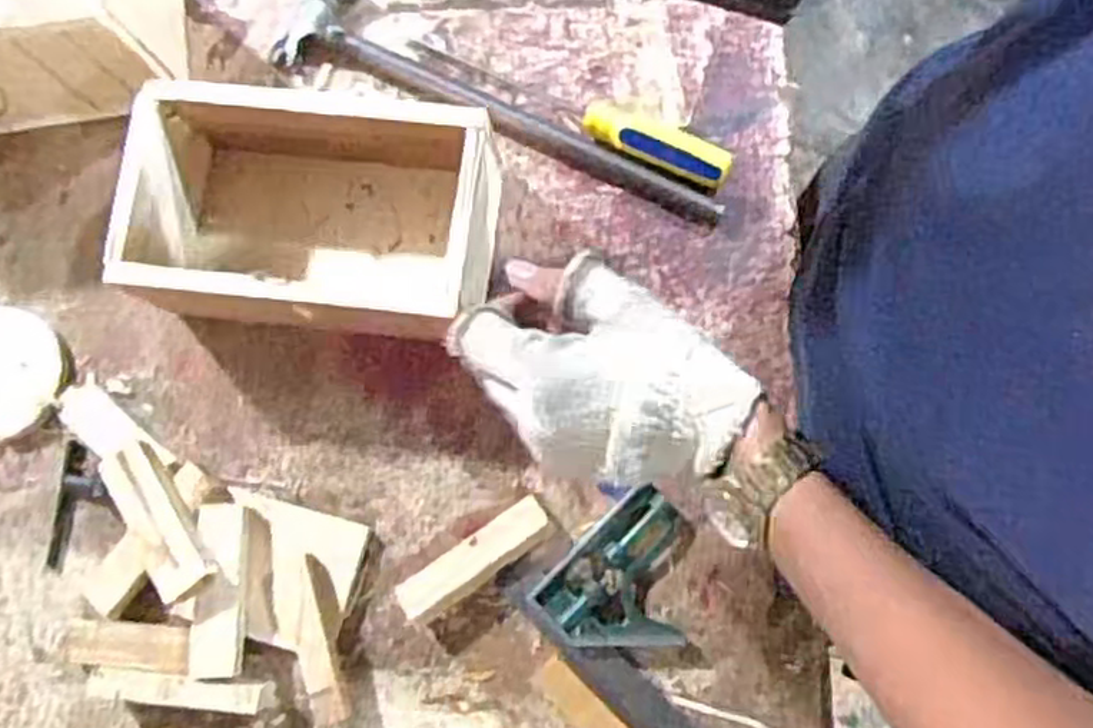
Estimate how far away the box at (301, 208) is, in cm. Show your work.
Edges: (115, 188), (499, 226)
Actual size ≈ 22.5 cm
Size in pixels = √((499 - 115)² + (226 - 188)²) = 386 px
Focal length ≈ 960 px
Distance = focal length · actual size / size in pixels = 960 · 22.5 / 386 = 56.0 cm
